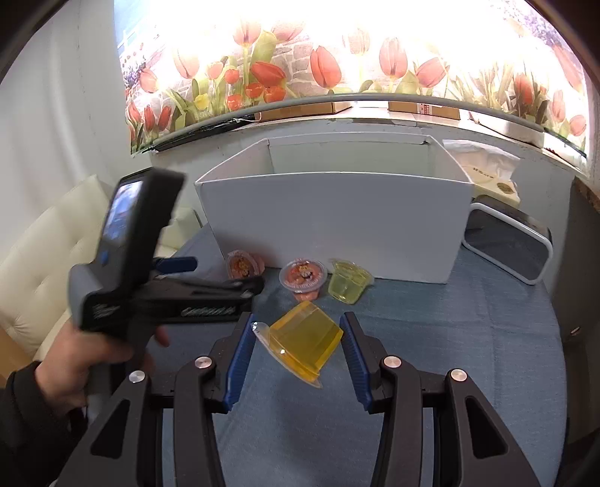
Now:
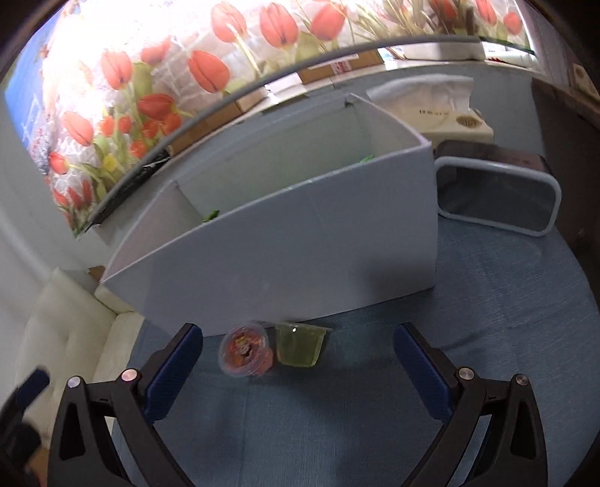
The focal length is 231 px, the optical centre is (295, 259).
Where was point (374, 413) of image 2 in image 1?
[389, 349]
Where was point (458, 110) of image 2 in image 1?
[501, 178]
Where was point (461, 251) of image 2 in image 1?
[471, 271]
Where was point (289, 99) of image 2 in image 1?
[376, 119]
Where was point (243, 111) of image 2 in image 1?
[334, 111]
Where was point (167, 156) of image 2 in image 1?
[253, 119]
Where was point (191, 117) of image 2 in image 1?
[294, 97]
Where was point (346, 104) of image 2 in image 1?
[424, 142]
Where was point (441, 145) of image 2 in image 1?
[480, 196]
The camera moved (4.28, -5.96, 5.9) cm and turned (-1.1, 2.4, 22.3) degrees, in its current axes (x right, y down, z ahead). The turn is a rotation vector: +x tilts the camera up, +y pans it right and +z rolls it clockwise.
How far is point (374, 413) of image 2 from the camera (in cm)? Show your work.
Same point in image 1: (389, 349)
Lens distortion: too large to triangulate
Estimated depth ≈ 11.6 cm
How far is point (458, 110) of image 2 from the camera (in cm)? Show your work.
Same point in image 1: (501, 178)
Lens distortion: too large to triangulate
Estimated depth ≈ 16.2 cm
